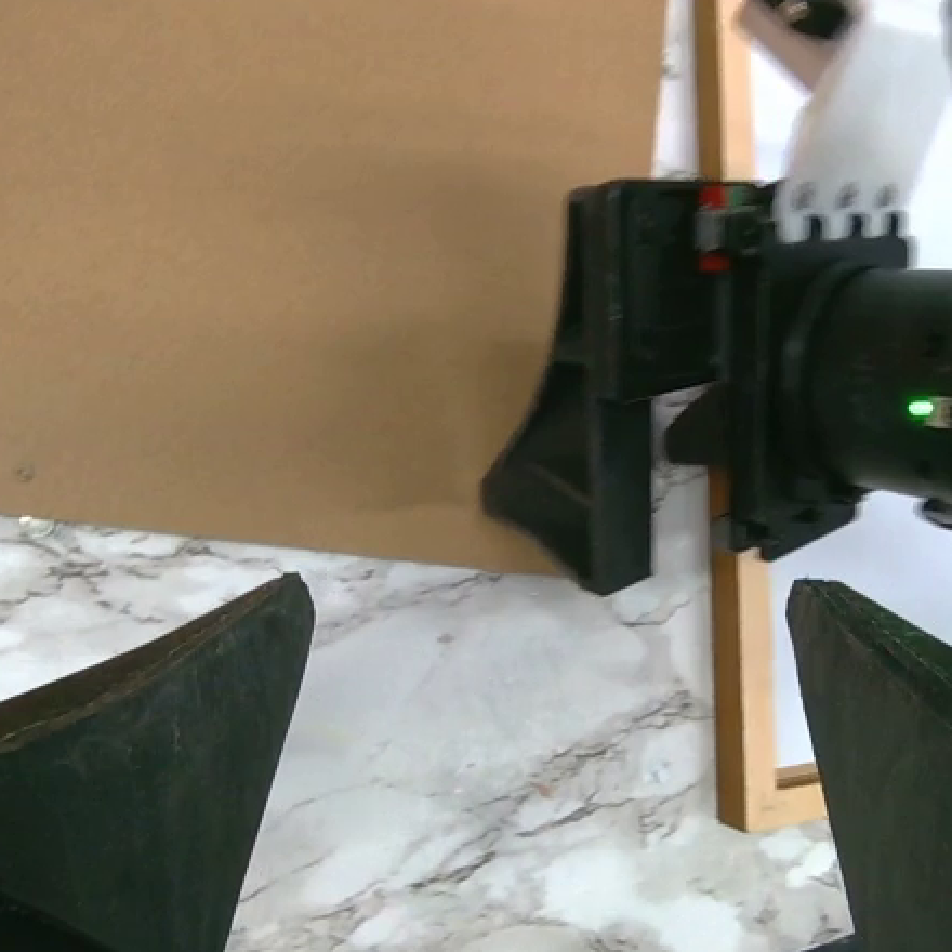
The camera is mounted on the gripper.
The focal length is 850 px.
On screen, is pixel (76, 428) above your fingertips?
yes
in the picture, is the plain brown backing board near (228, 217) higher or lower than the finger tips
higher
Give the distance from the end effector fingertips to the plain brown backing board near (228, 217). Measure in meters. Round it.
0.20
